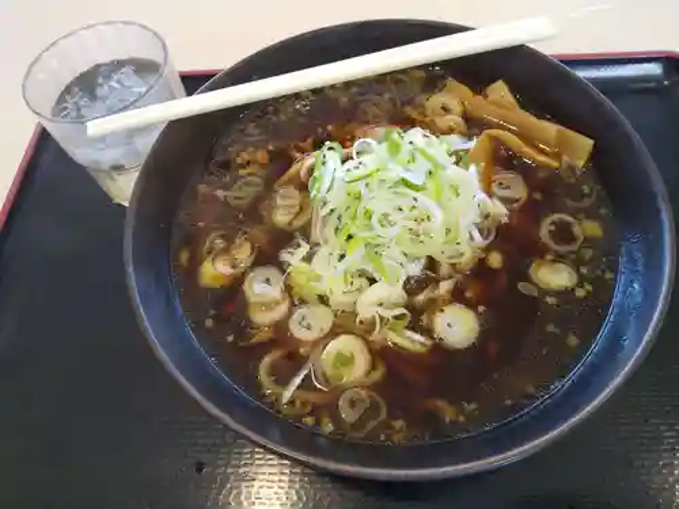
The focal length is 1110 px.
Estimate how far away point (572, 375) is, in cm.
45.1
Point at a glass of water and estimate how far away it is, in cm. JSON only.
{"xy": [102, 92], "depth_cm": 53.7}
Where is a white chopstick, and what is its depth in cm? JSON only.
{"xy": [332, 73], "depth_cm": 46.7}
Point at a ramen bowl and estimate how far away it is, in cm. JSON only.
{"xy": [443, 452], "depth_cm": 42.8}
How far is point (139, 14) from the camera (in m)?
0.666
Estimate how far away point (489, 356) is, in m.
0.463
